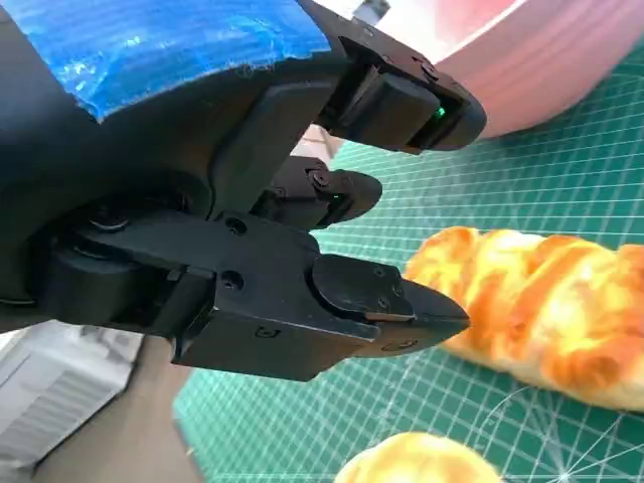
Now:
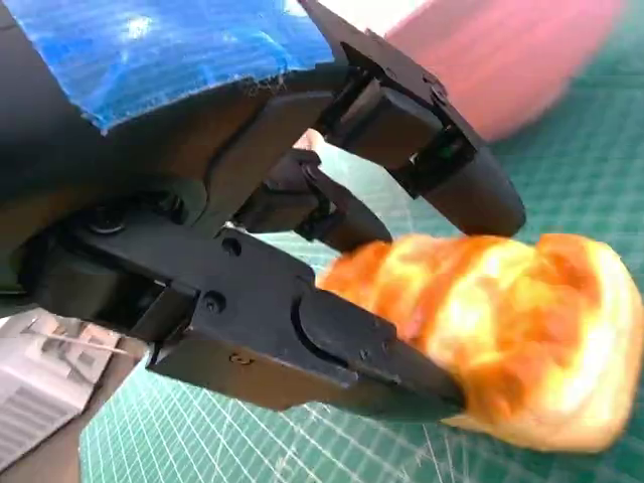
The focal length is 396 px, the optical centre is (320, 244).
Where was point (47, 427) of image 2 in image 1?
[94, 404]
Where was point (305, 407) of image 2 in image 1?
[397, 368]
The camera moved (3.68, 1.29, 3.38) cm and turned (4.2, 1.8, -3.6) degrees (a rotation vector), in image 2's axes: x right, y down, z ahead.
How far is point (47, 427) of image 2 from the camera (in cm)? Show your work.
Match in image 1: (94, 404)
Lens distortion: small
Corrected for the turn = (94, 404) rotated by (-4.2, -1.8, 3.6) degrees = (58, 426)
Parallax in x = 58 - 47 = 11 px
Pixels from centre = 58 - 320 = -262 px
Depth = (focal length * move right - pixels from centre * move ahead) / parallax = (396 * 3.68 - (-262) * 3.38) / 11 = (1457.28 - (-885.56)) / 11 = 2342.84 / 11 = 213.0 cm
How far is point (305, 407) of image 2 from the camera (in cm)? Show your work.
Match in image 1: (397, 368)
Lens distortion: small
Corrected for the turn = (397, 368) rotated by (-4.2, -1.8, 3.6) degrees = (377, 404)
Parallax in x = 377 - 305 = 72 px
Pixels from centre = 377 - 320 = 57 px
Depth = (focal length * move right - pixels from centre * move ahead) / parallax = (396 * 3.68 - 57 * 3.38) / 72 = (1457.28 - 192.66) / 72 = 1264.62 / 72 = 17.6 cm
